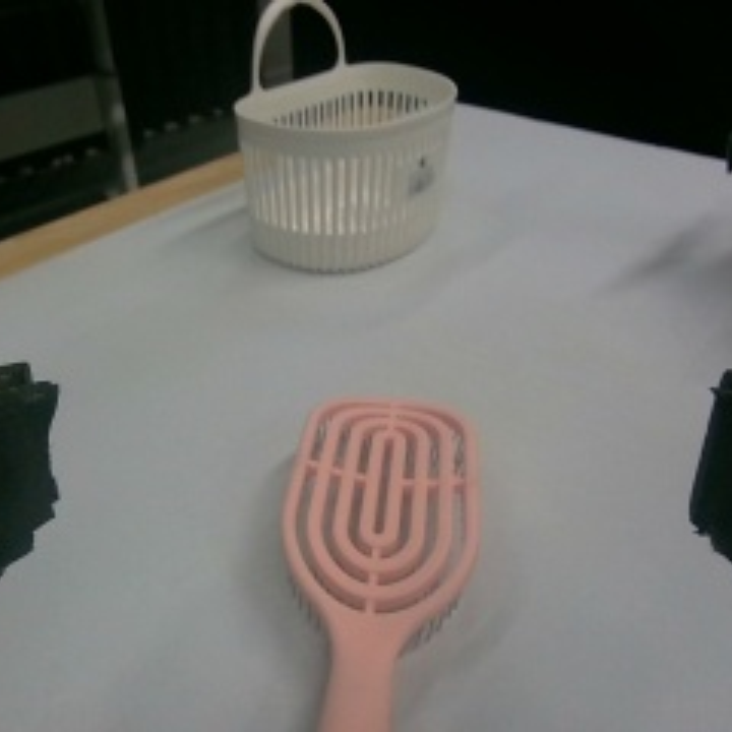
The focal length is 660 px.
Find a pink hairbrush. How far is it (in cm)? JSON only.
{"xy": [382, 492], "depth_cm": 26.3}
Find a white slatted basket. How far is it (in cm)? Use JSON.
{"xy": [343, 132], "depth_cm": 38.9}
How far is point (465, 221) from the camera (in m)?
0.514
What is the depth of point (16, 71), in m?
1.758
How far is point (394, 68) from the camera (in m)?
0.500
